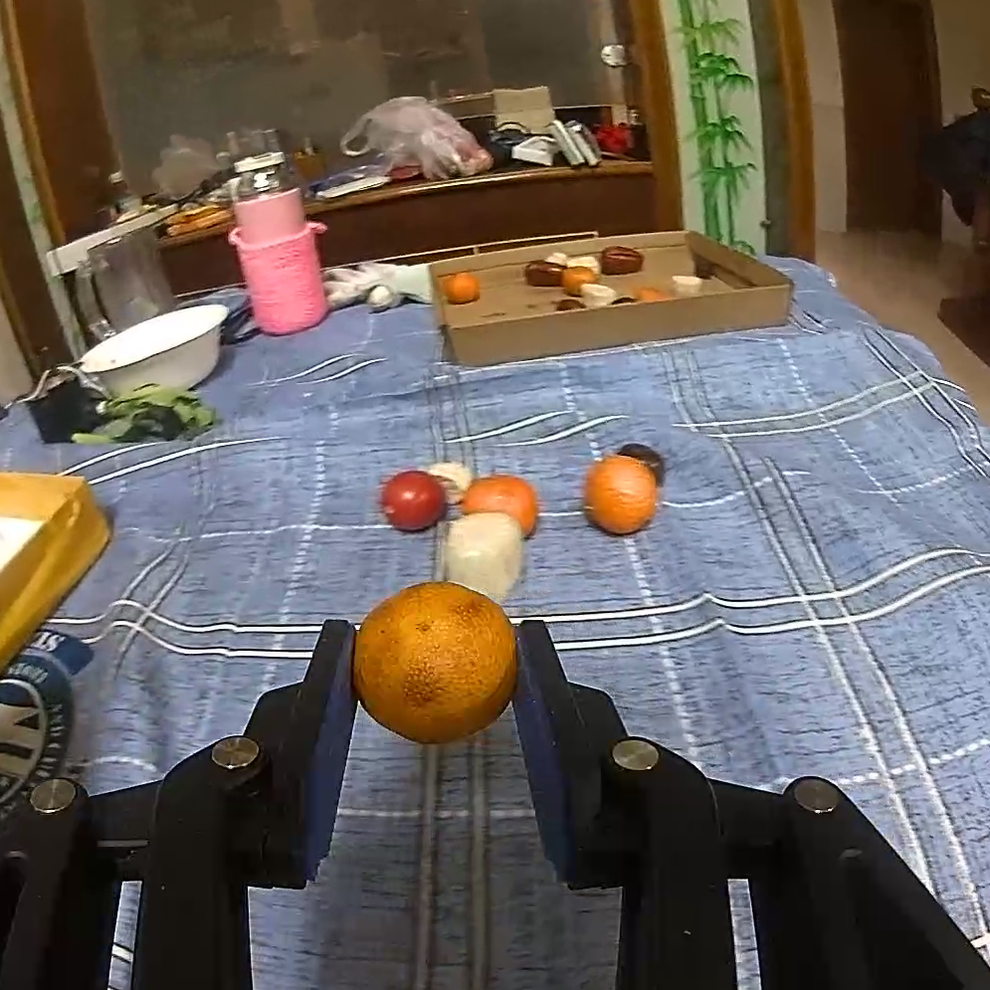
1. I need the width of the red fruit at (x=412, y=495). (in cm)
Looks like 3.1 cm.
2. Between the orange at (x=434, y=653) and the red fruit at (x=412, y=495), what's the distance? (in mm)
About 190 mm.
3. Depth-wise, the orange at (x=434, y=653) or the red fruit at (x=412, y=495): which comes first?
The orange is the nearer one.
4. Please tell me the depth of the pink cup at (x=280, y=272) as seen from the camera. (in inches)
Close to 22.4 in.
